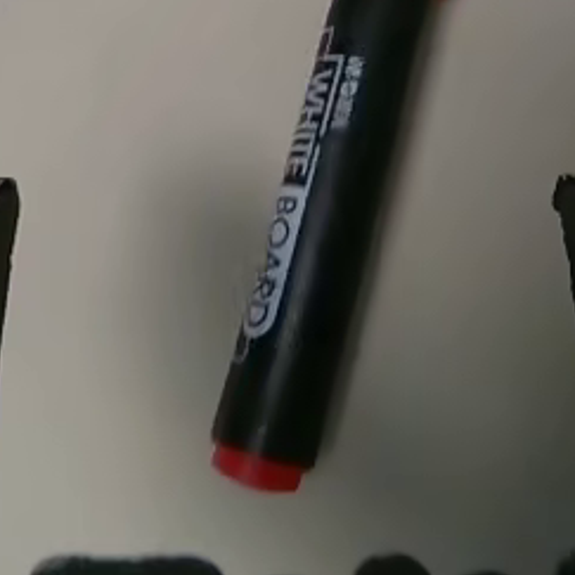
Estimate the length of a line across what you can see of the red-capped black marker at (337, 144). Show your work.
Physical span ~ 1.7 cm
Endpoints: (294, 133), (392, 160)
Span in pixels = sqrt((392 - 294)**2 + (160 - 133)**2) = 102 px
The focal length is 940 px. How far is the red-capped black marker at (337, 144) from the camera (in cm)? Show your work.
Distance = focal length * physical span / span in pixels = 940 * 1.7 / 102 = 15.7 cm
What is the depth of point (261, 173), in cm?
17.0
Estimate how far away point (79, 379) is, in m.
0.167
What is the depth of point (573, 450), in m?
0.158
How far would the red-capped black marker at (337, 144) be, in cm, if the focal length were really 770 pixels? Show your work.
Distance = focal length * physical span / span in pixels = 770 * 1.7 / 102 = 12.8 cm
